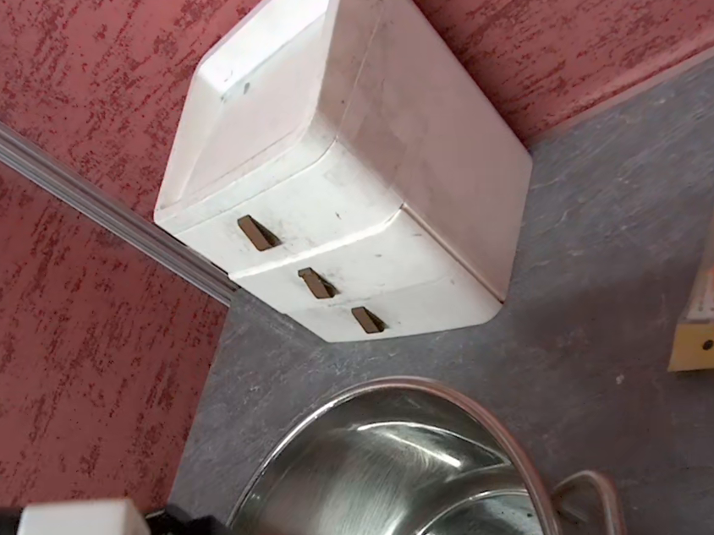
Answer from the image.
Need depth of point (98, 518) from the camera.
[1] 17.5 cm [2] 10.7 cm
[2] 10.7 cm
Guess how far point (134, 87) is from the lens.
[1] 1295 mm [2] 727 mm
[2] 727 mm
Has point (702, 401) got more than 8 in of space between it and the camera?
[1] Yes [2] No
[1] Yes
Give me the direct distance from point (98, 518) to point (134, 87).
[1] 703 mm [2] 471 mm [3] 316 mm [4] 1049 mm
[1] 703 mm
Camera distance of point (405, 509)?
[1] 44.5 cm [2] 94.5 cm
[1] 44.5 cm
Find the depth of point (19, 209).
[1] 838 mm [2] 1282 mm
[1] 838 mm
